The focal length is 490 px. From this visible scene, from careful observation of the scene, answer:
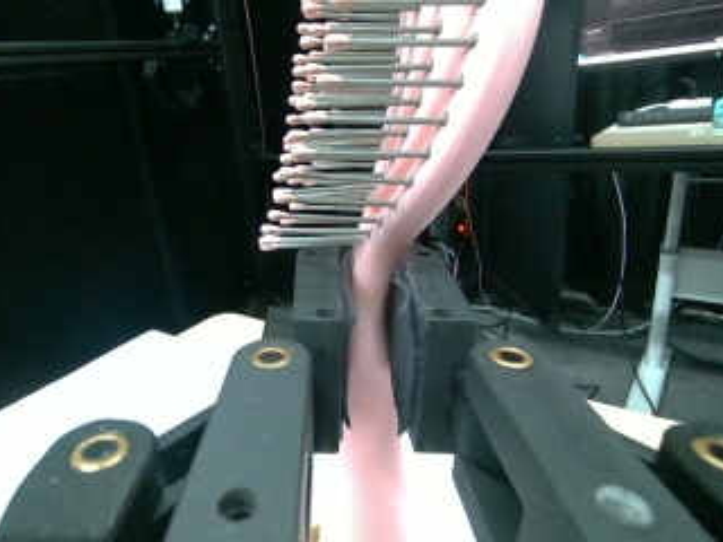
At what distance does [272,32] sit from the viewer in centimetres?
124.6

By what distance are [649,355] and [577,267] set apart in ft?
1.053

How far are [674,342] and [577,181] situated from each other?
65.5 centimetres

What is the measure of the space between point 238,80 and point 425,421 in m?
1.265

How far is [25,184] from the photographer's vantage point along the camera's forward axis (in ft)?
3.132

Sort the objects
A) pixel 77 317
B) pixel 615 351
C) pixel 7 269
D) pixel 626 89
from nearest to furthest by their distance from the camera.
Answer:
pixel 7 269 < pixel 77 317 < pixel 626 89 < pixel 615 351

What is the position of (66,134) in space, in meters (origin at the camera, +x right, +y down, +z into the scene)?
(-0.634, -0.294, 1.006)

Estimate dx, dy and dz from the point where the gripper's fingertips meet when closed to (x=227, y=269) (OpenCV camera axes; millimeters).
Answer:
(-406, -10, 1342)

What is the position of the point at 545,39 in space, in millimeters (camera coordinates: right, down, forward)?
(483, -611, 1328)

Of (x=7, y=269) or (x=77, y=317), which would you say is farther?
(x=77, y=317)

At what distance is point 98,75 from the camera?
1.036 metres

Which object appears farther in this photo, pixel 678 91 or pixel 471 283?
pixel 471 283

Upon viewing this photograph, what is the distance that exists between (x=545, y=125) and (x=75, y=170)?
1182mm

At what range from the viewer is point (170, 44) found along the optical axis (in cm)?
114.8

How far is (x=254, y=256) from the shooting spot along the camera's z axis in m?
1.389

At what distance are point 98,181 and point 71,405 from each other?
2.755ft

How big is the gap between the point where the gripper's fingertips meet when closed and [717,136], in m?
1.025

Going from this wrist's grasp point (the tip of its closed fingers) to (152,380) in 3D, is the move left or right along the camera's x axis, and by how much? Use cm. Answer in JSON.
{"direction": "left", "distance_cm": 18.7}

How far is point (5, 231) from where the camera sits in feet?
3.077

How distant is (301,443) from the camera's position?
56mm

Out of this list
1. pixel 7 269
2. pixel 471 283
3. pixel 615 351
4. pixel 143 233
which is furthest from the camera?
pixel 471 283

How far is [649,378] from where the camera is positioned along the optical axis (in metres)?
1.488

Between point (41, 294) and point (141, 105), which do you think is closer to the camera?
point (41, 294)

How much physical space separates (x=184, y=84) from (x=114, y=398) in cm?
104.6

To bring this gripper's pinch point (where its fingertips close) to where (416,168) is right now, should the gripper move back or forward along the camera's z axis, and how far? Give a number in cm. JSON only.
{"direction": "back", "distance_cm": 2.4}

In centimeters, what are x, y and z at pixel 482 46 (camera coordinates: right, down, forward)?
(1.9, -3.5, 7.7)

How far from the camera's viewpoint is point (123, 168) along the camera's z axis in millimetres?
1134
